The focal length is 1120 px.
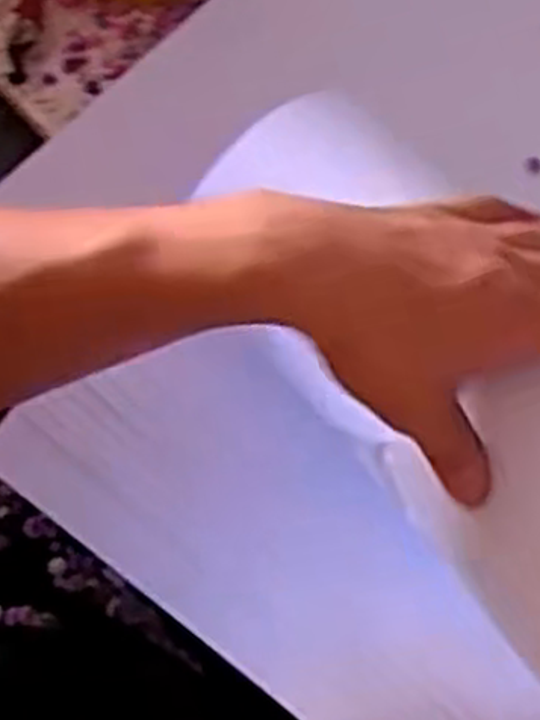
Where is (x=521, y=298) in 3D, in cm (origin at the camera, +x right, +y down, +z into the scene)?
(9.4, -2.3, 41.7)

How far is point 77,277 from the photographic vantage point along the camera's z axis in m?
0.406

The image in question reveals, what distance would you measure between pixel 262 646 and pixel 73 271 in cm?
21.8

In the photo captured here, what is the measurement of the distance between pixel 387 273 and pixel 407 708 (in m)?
0.200

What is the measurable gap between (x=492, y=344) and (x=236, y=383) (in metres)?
0.148

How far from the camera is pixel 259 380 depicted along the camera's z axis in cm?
52.6

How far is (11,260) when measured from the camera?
1.353 ft

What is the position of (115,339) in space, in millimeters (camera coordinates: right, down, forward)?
(-57, -9, 425)

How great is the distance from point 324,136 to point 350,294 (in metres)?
0.148

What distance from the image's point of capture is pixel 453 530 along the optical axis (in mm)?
481

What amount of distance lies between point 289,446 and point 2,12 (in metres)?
0.366

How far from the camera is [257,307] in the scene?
0.408 metres

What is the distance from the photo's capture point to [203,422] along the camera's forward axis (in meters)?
0.545

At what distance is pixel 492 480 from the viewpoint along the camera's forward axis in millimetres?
454

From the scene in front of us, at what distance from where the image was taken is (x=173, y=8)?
680mm

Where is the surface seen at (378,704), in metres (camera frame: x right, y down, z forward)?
(0.047, 0.144, 0.505)

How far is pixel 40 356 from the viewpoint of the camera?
42.9cm
